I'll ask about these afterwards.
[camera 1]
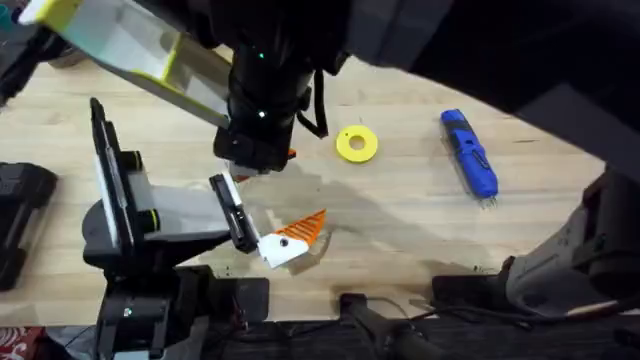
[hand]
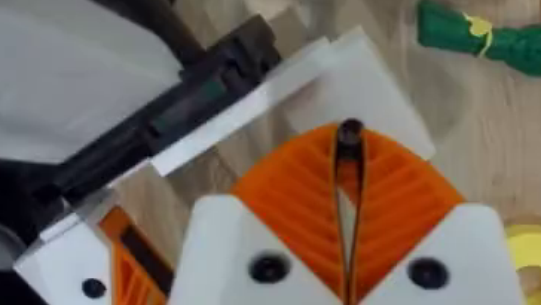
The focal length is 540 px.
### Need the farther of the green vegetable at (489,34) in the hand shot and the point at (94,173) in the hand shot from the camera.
The green vegetable at (489,34) in the hand shot

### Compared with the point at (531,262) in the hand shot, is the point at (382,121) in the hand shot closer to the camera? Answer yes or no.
Yes

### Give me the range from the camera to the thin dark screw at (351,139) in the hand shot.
18.4 cm

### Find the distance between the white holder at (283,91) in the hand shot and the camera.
18.6 cm

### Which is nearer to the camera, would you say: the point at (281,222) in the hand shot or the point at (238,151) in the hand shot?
The point at (281,222) in the hand shot

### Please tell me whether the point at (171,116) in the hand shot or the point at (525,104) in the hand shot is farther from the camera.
The point at (525,104) in the hand shot

